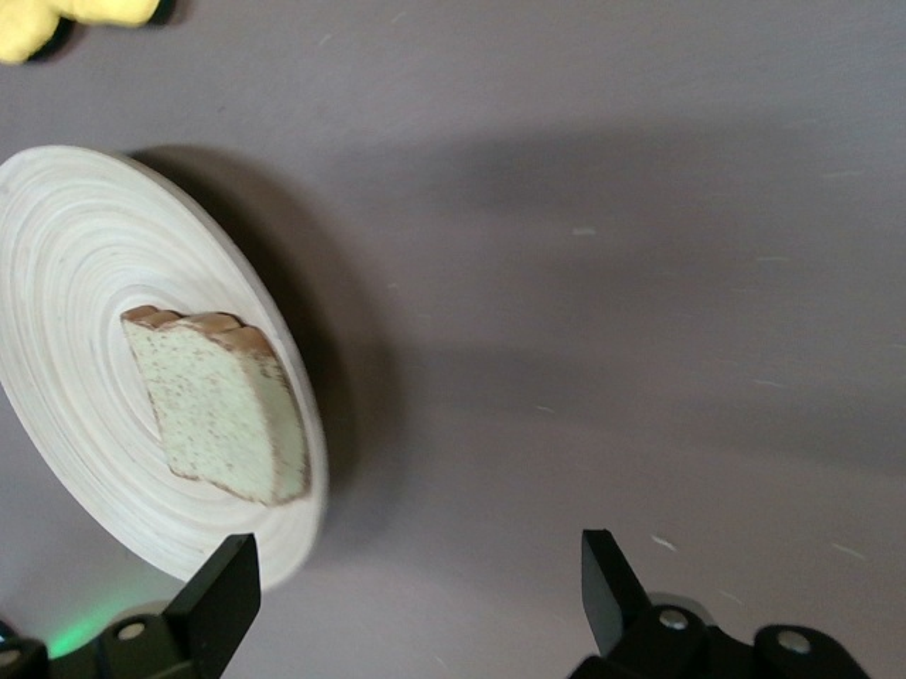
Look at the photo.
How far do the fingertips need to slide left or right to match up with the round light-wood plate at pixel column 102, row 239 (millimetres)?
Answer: 199 mm to the left
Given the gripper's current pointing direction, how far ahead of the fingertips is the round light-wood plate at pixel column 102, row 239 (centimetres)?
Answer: around 17.5 cm
